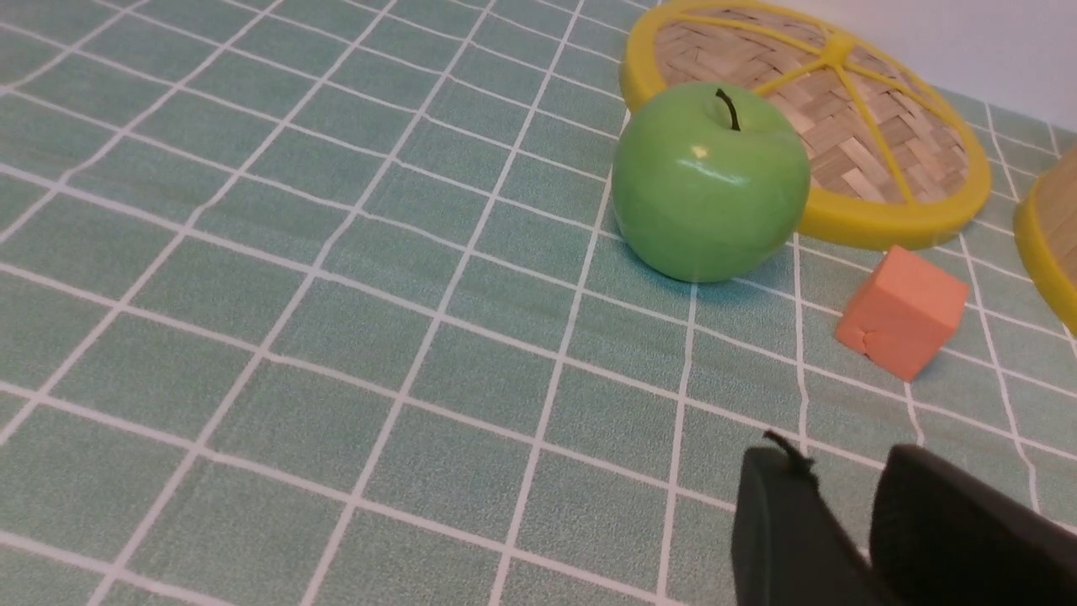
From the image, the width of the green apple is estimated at 0.077m.
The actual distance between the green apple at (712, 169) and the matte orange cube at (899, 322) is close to 0.103m.
